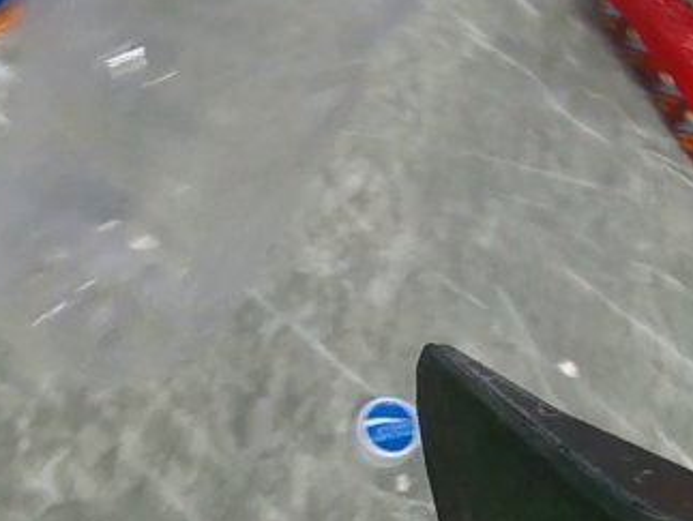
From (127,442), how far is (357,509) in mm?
112

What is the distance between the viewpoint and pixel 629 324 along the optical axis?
1.518ft

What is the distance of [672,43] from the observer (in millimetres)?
513

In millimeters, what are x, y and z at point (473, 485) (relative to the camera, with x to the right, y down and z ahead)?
(17, 31, 121)

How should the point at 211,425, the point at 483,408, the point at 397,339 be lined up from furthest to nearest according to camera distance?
the point at 397,339
the point at 211,425
the point at 483,408

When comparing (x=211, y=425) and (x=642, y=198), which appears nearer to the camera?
(x=211, y=425)

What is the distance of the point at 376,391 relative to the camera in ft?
1.388

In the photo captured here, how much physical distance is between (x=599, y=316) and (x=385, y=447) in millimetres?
139

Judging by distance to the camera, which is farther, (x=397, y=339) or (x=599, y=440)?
(x=397, y=339)

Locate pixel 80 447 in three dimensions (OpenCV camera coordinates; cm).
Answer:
(-12.6, 8.9, 38.5)

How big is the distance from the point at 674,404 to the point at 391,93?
0.230 m

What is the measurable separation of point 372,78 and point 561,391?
0.214m

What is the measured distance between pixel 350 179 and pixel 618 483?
1.307 feet

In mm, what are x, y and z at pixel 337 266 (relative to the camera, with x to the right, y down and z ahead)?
(-6, 3, 454)

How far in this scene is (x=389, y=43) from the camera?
0.535m

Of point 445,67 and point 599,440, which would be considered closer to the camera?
point 599,440

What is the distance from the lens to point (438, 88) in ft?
1.716

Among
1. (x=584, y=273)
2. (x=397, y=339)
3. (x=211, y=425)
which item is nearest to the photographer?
(x=211, y=425)

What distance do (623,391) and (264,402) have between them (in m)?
0.179

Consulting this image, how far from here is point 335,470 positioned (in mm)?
401

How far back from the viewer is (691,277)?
1.583ft

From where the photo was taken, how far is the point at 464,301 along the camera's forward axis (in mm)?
455

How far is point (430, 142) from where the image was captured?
50.3cm
